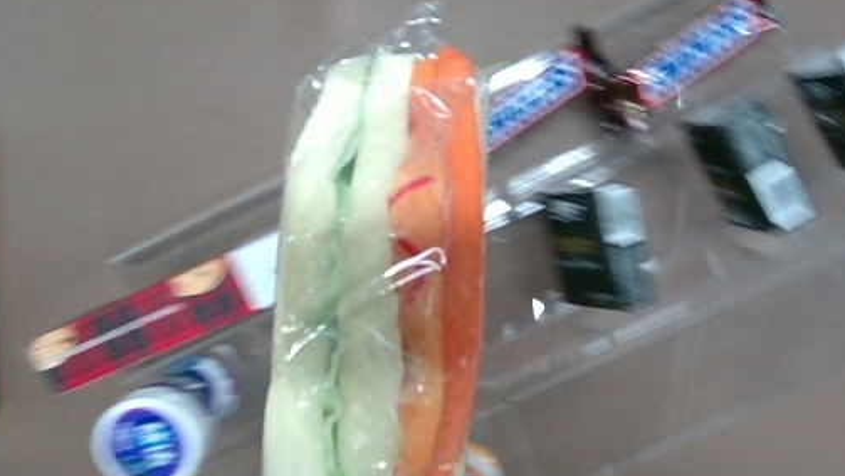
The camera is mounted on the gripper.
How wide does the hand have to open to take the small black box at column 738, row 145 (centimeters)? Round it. 4
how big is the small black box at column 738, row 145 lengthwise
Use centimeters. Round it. 8
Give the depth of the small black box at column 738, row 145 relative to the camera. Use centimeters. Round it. 35
